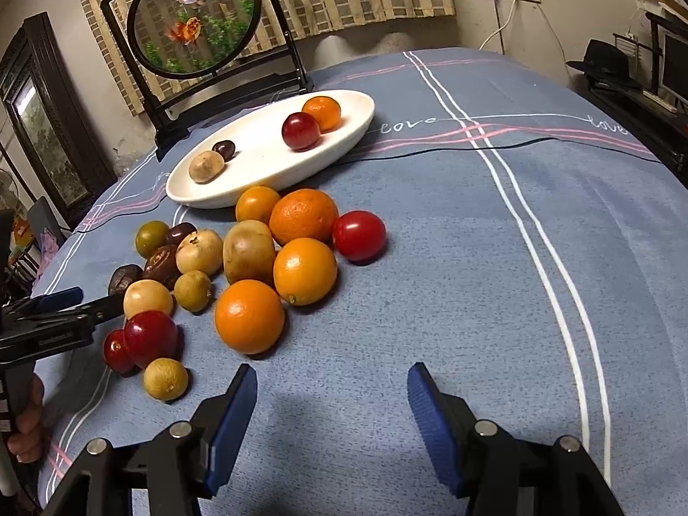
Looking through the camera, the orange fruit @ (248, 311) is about 0.143 metres away.
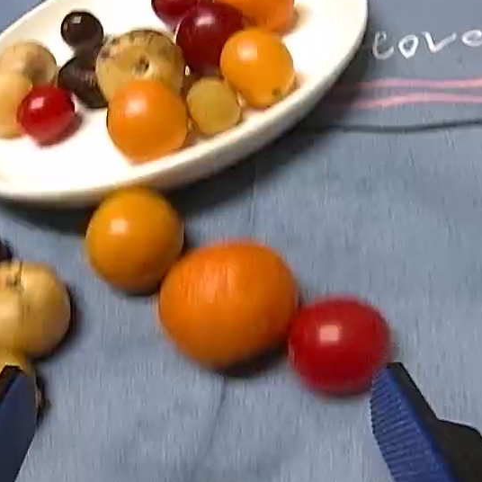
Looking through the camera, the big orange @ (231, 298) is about 0.161 metres away.
